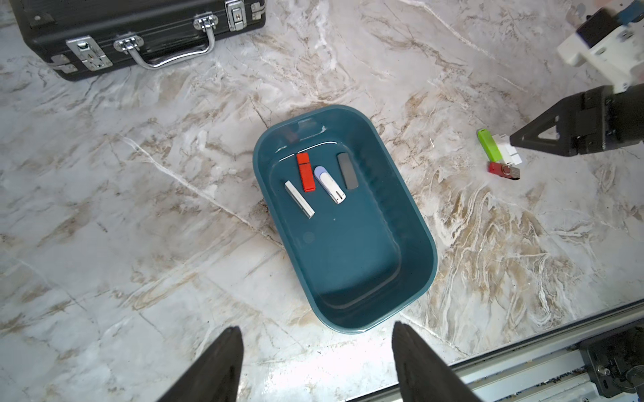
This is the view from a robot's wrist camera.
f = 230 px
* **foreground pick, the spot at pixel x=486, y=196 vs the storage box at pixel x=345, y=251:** storage box at pixel x=345, y=251
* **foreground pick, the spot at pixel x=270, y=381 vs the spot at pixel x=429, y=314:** spot at pixel x=270, y=381
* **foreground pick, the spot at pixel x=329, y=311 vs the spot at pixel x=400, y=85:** spot at pixel x=329, y=311
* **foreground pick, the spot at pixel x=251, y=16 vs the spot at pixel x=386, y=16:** spot at pixel x=251, y=16
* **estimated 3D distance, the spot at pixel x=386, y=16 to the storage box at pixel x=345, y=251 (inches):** 16.6
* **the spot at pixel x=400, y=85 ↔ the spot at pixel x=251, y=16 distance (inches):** 10.3
